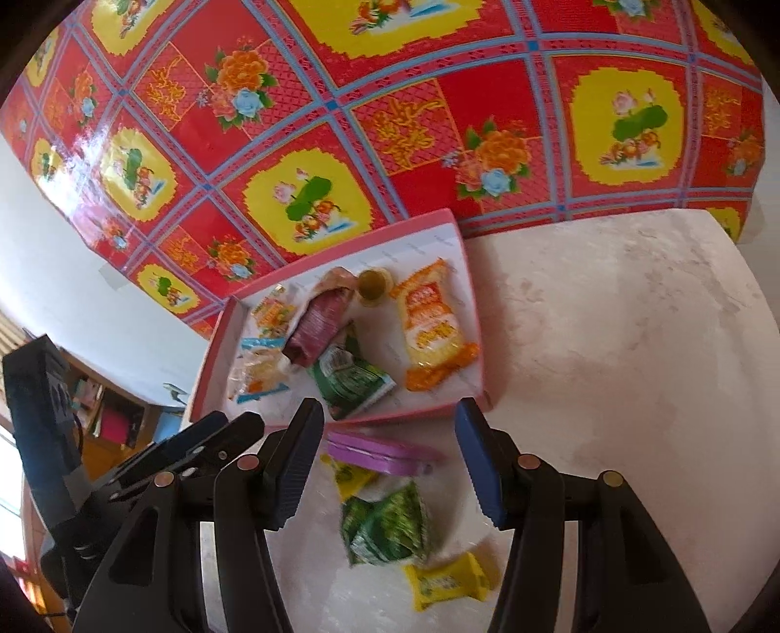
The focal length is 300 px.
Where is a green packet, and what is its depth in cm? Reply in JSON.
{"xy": [350, 383], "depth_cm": 18.4}
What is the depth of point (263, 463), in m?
0.07
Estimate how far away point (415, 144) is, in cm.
19.4
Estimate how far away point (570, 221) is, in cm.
22.1
